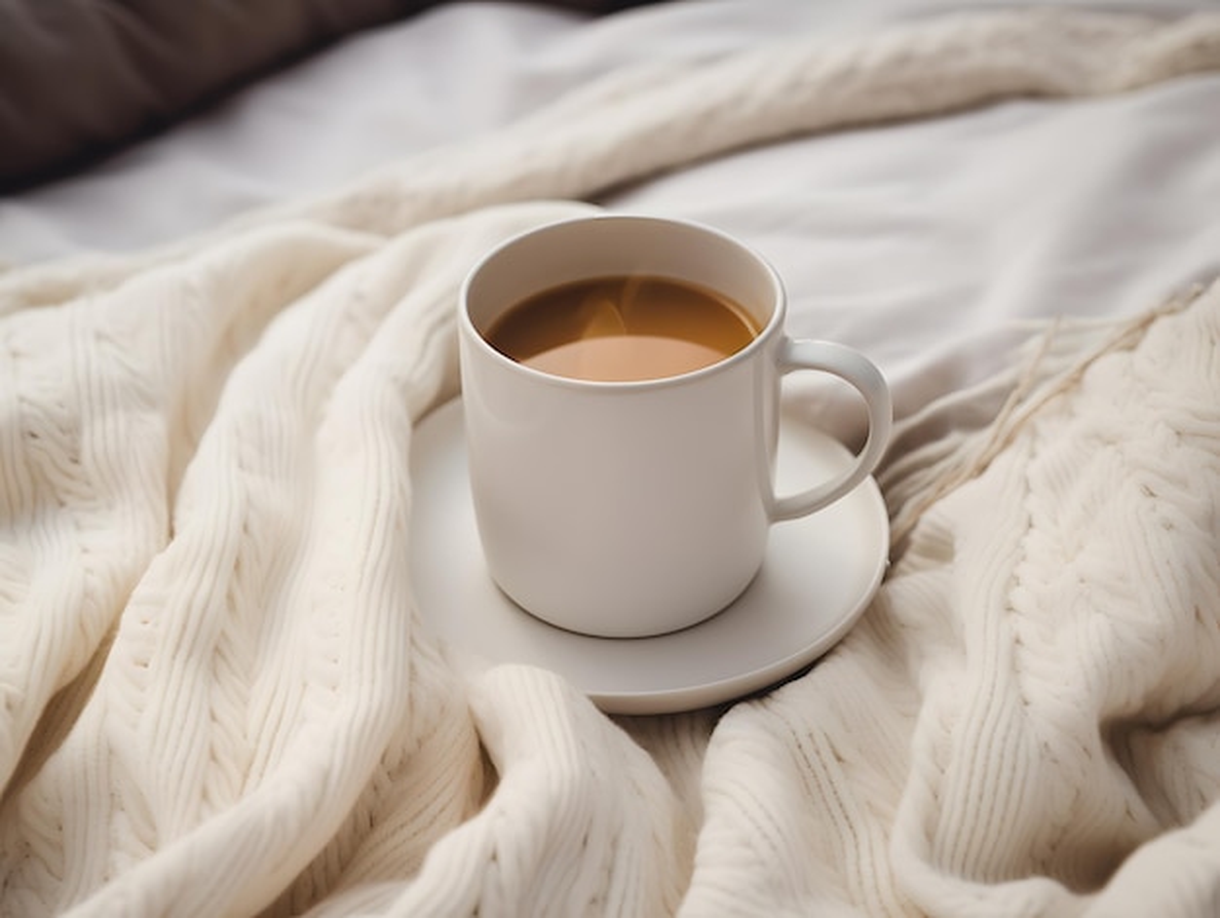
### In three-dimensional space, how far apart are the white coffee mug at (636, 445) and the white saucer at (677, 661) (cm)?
6.8 cm

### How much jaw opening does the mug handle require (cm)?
3.3 cm

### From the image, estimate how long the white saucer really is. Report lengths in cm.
12.7 cm

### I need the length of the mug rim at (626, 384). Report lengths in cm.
8.5 cm

